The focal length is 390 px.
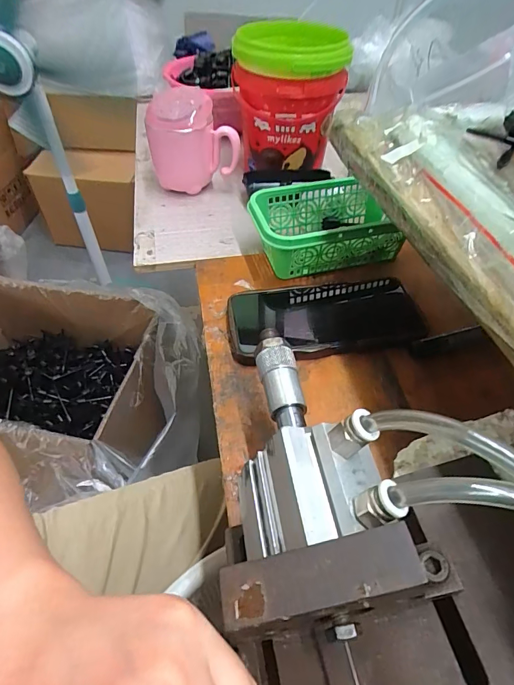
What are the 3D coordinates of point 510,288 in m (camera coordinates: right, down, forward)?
(0.111, -0.024, 0.172)

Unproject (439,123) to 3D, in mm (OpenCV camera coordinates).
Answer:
(126, -152, 273)

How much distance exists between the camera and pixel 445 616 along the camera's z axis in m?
0.175

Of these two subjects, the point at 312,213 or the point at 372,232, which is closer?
the point at 372,232

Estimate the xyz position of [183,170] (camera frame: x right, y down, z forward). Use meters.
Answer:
(-0.093, -0.218, 0.500)

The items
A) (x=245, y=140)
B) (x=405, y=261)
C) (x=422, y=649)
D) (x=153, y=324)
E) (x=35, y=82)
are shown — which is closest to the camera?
(x=422, y=649)

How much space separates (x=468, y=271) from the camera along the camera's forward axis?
18.7 cm

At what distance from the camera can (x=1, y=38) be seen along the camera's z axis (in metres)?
0.735

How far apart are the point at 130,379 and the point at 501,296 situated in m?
0.587

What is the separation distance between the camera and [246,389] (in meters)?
0.308

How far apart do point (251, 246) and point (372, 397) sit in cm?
22.2

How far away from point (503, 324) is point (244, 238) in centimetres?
32.3

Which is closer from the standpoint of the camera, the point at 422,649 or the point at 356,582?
the point at 356,582

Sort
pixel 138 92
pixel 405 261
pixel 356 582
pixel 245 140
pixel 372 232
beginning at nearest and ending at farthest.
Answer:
pixel 356 582, pixel 372 232, pixel 405 261, pixel 245 140, pixel 138 92

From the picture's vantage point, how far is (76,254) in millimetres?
1587

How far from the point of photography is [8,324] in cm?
88.8

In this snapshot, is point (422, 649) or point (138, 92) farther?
point (138, 92)

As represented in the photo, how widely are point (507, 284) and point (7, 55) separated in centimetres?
97.2

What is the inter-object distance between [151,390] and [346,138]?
507mm

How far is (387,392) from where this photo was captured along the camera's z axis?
30.8cm

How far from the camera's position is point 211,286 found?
0.388m

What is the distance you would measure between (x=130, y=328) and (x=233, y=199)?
1.441 ft

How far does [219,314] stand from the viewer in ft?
1.200
